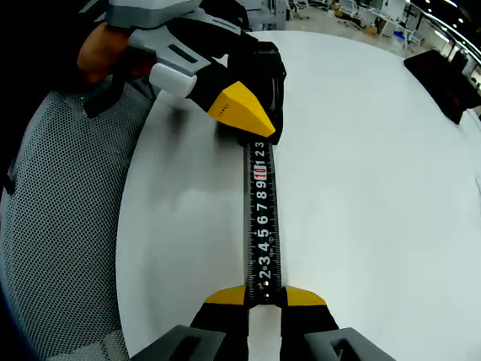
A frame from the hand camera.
Q1. What's the minimum gripper opening that fits around the black tape measure (metres)?
A1. 0.022 meters

